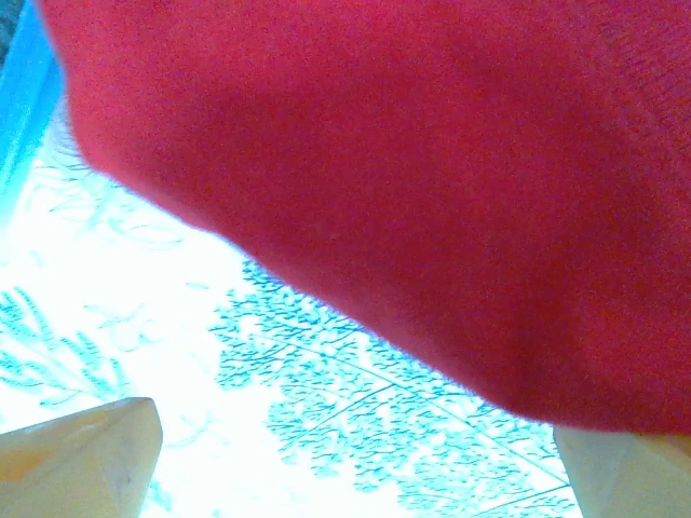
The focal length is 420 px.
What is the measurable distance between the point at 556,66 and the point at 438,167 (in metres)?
0.040

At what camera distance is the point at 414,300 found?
0.119m

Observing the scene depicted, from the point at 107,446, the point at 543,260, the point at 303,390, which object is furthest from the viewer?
the point at 303,390

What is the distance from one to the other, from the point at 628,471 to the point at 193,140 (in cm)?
13.0

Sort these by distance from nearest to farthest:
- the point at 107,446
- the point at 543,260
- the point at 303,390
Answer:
the point at 107,446 → the point at 543,260 → the point at 303,390

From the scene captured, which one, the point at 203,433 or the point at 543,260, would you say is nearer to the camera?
the point at 543,260

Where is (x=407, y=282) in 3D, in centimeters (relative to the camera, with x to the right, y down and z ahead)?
(1.6, 0.6, 11.9)

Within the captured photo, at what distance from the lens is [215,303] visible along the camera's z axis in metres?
0.140

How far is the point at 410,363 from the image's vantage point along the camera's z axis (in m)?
0.133

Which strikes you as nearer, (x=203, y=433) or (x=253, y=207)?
(x=253, y=207)

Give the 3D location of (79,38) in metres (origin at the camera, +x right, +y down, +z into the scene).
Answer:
(-0.083, -0.068, 0.129)

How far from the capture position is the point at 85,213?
0.474 ft

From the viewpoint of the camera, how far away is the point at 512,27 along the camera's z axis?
0.112m

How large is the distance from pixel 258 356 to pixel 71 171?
91 mm

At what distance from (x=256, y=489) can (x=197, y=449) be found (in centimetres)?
2.5

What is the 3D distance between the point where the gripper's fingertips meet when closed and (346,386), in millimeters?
43

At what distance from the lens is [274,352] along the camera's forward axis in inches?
5.47

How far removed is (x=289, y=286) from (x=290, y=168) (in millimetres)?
37

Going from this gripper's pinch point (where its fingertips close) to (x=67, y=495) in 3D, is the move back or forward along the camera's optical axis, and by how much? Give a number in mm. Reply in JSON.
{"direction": "back", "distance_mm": 28}

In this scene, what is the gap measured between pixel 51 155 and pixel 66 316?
5.7 centimetres

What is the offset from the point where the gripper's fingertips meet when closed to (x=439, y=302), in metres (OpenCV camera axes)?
(0.024, -0.022, 0.024)

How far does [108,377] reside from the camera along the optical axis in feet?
0.488

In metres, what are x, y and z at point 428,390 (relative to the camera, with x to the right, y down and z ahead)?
(0.025, 0.041, 0.133)

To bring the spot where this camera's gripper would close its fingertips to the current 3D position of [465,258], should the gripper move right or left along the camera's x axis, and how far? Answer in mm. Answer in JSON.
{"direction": "right", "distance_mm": 30}

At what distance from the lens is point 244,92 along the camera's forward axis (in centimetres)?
12.2

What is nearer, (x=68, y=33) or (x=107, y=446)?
(x=107, y=446)

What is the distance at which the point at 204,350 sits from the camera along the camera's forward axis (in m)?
0.142
